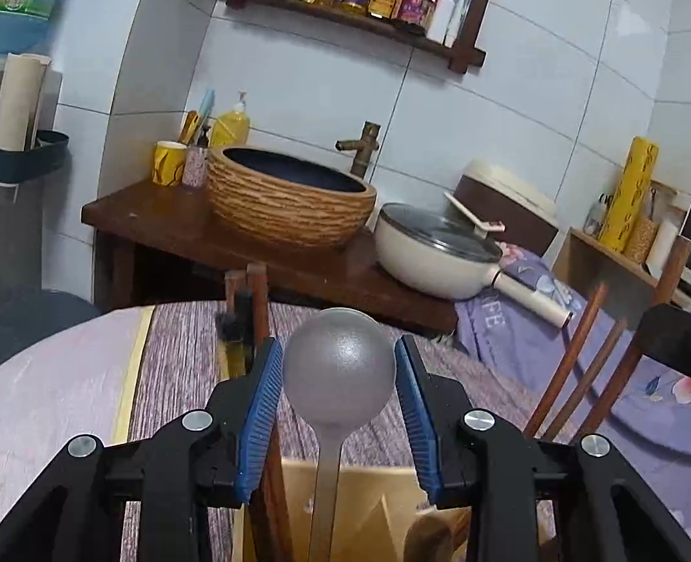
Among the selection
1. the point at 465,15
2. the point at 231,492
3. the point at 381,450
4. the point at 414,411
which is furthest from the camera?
the point at 465,15

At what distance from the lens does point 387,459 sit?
0.37m

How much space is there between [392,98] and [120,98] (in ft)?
2.34

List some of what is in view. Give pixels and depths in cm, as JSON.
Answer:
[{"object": "grey metal spoon", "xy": [340, 379], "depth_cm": 10.9}]

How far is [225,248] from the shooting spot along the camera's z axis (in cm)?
70.9

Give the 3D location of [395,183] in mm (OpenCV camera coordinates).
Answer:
(145, -279, 1111)

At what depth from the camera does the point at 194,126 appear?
966 millimetres

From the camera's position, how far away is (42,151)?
1.767ft

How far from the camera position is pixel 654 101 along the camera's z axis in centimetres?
97.5

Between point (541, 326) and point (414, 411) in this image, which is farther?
point (541, 326)

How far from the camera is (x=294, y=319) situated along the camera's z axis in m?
0.56

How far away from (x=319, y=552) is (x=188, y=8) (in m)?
1.07

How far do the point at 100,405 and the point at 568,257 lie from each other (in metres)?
1.33

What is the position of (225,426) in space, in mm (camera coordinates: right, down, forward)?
(-25, 32, 78)

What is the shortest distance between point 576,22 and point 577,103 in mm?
275

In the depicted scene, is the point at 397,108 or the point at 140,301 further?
the point at 397,108

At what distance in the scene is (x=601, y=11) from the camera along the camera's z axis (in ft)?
2.83

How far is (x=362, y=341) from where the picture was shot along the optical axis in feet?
0.38
